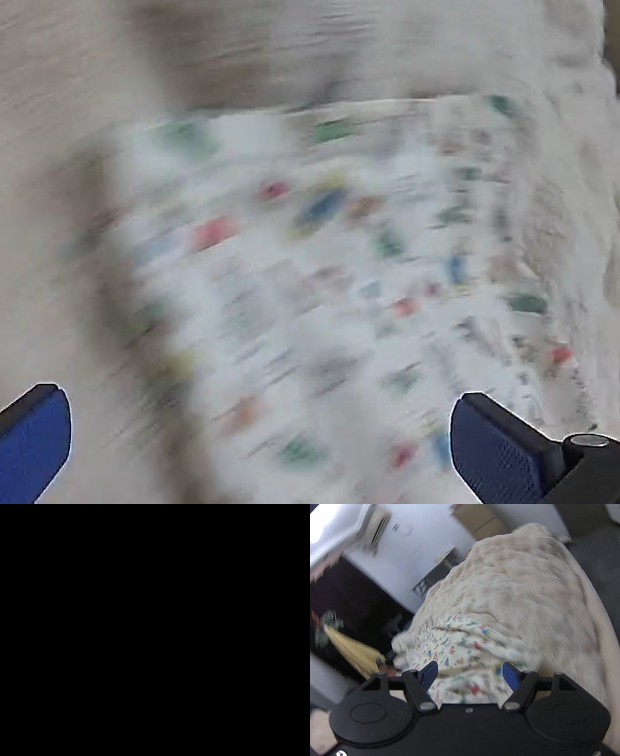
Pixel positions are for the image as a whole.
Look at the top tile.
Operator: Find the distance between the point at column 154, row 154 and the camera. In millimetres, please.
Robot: Around 247 millimetres
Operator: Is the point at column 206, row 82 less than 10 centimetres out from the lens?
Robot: Nope
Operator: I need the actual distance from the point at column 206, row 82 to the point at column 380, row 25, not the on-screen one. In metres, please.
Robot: Around 0.101 metres
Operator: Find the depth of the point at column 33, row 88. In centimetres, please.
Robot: Around 22.9 centimetres
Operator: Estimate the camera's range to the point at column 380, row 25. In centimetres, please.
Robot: Around 31.6 centimetres
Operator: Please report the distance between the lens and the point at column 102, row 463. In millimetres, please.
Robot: Around 204 millimetres
